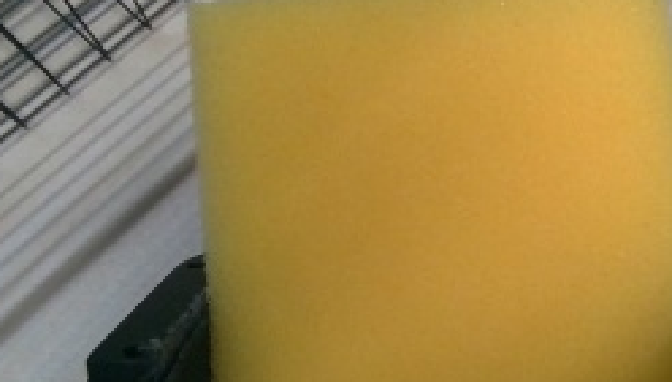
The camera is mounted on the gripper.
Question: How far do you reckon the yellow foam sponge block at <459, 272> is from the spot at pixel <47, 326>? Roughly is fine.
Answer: Around 11 centimetres.

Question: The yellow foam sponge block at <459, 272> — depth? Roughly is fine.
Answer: Around 7 centimetres.

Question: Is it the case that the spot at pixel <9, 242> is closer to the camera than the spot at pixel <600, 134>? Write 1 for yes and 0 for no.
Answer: 0

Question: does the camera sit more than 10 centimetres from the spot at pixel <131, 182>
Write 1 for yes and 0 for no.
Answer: 1

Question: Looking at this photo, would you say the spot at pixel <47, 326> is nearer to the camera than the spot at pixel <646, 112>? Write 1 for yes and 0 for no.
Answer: 0

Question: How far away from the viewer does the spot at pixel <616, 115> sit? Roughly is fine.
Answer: Around 8 centimetres.

